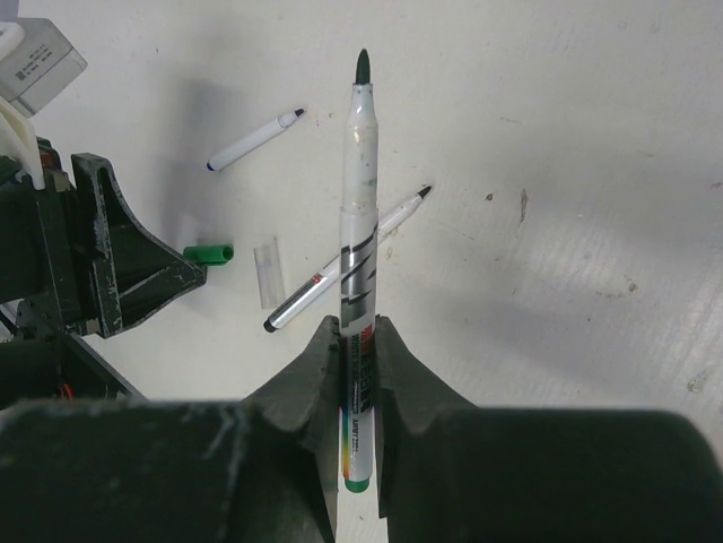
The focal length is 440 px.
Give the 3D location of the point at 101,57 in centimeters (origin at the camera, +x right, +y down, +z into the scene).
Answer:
(-24.0, -19.9, 39.9)

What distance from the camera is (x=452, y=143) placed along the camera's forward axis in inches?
8.62

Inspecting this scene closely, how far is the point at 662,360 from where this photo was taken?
6.79 inches

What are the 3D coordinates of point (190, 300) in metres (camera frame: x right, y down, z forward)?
(-0.130, 0.019, 0.330)

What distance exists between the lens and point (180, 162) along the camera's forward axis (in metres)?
0.336

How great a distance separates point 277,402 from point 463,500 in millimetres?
49

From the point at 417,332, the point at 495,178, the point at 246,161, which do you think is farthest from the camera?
the point at 246,161

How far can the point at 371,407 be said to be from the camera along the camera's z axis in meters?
0.128

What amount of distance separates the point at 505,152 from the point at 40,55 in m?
0.219

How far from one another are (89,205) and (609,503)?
254 mm

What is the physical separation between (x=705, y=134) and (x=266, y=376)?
0.849 feet

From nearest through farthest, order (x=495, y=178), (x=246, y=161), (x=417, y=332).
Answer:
(x=495, y=178) → (x=417, y=332) → (x=246, y=161)

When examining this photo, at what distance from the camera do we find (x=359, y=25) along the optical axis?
248 millimetres

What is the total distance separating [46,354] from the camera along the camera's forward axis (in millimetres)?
419

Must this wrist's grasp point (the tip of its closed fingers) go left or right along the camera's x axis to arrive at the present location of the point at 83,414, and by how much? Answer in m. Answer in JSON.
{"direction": "left", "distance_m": 0.021}

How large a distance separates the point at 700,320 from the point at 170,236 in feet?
1.099

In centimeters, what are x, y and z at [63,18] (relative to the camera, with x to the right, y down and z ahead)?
(-30.0, -25.6, 43.6)

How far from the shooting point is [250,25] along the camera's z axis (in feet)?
0.968

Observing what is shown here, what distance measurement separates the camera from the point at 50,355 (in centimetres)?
42.1

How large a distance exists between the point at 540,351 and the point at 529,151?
0.298 feet

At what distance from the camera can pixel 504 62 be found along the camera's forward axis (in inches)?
8.07

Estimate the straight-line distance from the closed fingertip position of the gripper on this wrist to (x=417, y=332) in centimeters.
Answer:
8.7

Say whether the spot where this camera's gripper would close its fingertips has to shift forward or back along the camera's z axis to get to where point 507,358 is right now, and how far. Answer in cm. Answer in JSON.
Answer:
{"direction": "forward", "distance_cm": 5.6}

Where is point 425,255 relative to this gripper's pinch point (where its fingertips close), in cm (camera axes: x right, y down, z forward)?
(3.3, -2.8, 7.8)

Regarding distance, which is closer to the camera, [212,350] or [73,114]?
[212,350]

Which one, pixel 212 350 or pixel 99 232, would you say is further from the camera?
pixel 212 350
